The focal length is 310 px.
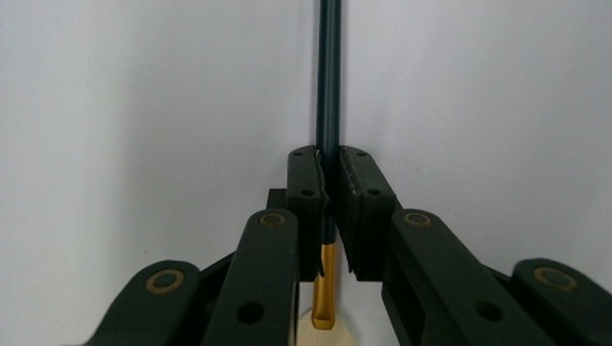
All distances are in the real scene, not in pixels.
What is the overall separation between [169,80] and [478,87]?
3.91 inches

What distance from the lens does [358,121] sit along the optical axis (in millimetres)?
102

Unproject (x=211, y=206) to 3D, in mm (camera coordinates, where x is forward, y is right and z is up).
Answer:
(112, -34, -12)

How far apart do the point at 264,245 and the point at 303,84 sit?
59mm

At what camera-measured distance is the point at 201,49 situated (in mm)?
99

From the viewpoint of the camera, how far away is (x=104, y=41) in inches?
3.92

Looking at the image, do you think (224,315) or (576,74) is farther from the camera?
(576,74)

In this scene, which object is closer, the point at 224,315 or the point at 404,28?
the point at 224,315

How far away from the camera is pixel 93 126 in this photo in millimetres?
106

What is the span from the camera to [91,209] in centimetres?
11.4

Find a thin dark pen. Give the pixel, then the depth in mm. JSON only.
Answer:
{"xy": [329, 87], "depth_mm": 97}

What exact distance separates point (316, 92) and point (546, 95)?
0.239 feet

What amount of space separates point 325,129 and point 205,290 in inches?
2.27

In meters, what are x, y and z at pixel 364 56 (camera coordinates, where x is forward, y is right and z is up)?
(0.098, 0.018, 0.036)

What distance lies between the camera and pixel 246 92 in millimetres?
102

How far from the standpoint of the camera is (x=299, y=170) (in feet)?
0.277

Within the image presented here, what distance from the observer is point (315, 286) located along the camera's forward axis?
10.4 centimetres
